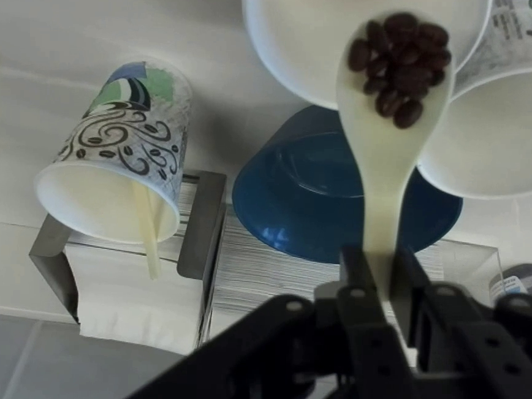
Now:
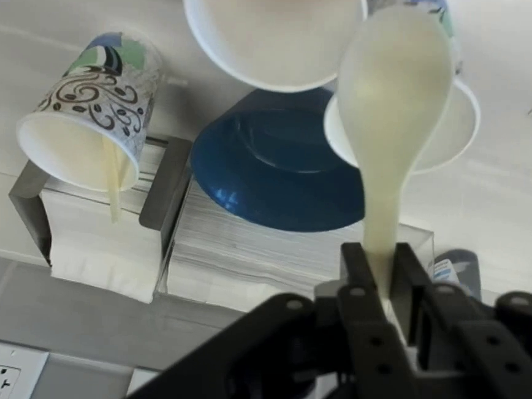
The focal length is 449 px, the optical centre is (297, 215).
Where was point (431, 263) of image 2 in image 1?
[494, 280]
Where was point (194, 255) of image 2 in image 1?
[238, 300]
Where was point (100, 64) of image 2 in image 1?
[125, 100]
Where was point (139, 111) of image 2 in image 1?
[173, 149]
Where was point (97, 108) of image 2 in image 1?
[128, 151]
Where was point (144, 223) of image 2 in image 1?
[183, 271]
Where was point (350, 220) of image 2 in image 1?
[415, 243]
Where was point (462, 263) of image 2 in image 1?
[530, 277]
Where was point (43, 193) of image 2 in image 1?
[67, 248]
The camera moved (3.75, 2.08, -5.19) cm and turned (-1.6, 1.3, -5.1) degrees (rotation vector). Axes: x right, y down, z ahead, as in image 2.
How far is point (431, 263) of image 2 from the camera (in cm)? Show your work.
In image 1: (494, 280)
Lens distortion: small
With the camera's turn undone = (494, 280) rotated by (1.6, -1.3, 5.1) degrees = (475, 283)
Disparity in x = 475 - 431 = 44 px
Pixels from centre = 475 - 297 = 178 px
Depth = (focal length * move right - pixels from centre * move ahead) / disparity = (449 * 3.75 - 178 * (-5.19)) / 44 = (1683.75 - (-923.82)) / 44 = 2607.57 / 44 = 59.3 cm
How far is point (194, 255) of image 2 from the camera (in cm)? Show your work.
In image 1: (238, 300)
Lens distortion: small
With the camera's turn undone = (238, 300) rotated by (1.6, -1.3, 5.1) degrees = (221, 281)
Disparity in x = 221 - 194 = 27 px
Pixels from centre = 221 - 297 = -76 px
Depth = (focal length * move right - pixels from centre * move ahead) / disparity = (449 * 3.75 - (-76) * (-5.19)) / 27 = (1683.75 - 394.44) / 27 = 1289.31 / 27 = 47.8 cm
